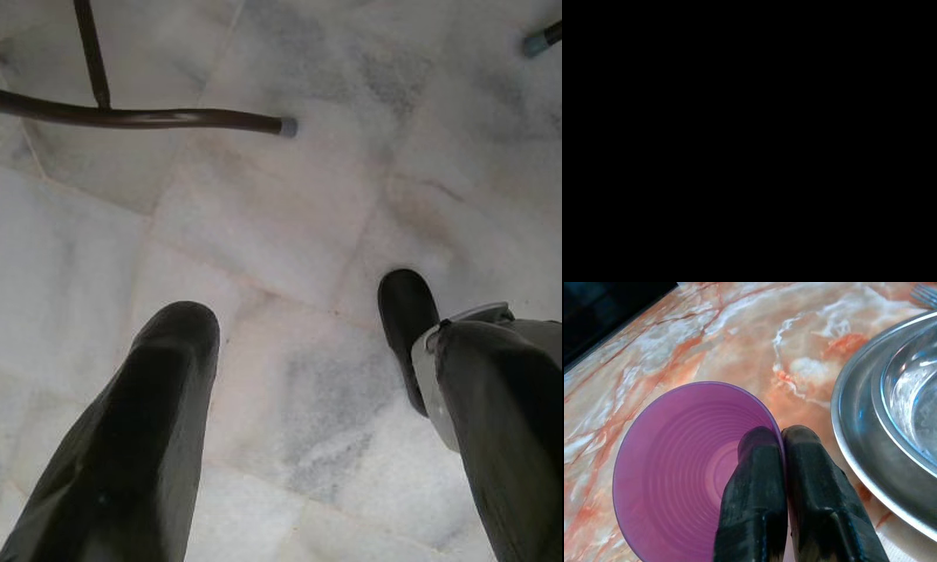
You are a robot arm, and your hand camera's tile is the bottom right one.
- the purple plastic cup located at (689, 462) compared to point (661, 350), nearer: purple plastic cup located at (689, 462)
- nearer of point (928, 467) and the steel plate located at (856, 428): point (928, 467)
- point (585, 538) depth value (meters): 0.21
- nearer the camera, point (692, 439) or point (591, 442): point (692, 439)
